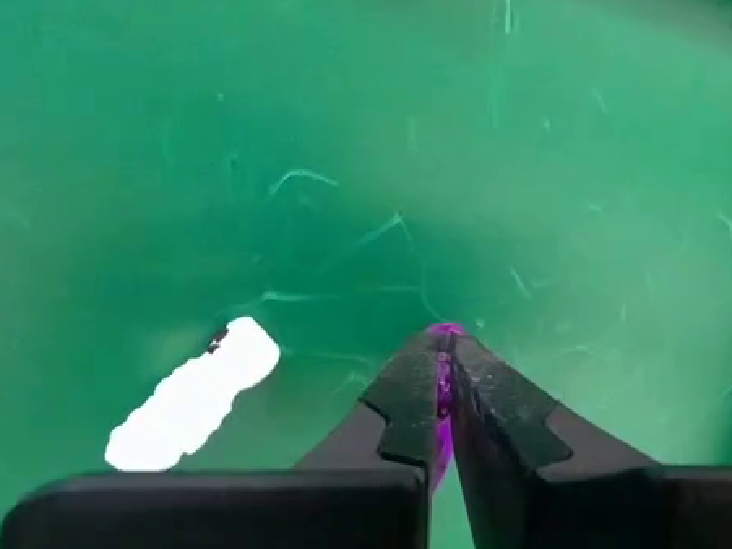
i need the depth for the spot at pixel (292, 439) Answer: 118 mm
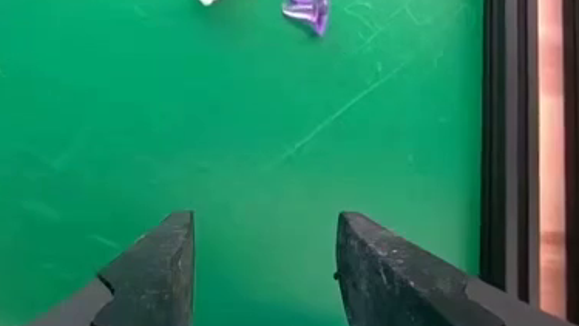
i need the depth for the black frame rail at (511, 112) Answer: 268 mm
